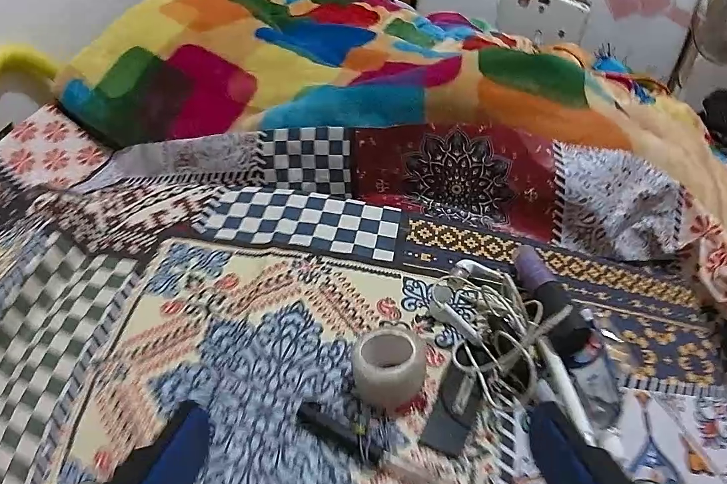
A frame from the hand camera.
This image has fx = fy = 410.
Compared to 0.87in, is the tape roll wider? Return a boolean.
true
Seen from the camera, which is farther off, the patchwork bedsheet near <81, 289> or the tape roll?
I'd go with the patchwork bedsheet.
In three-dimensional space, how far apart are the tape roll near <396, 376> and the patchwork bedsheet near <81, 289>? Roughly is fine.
I'd say 9in.
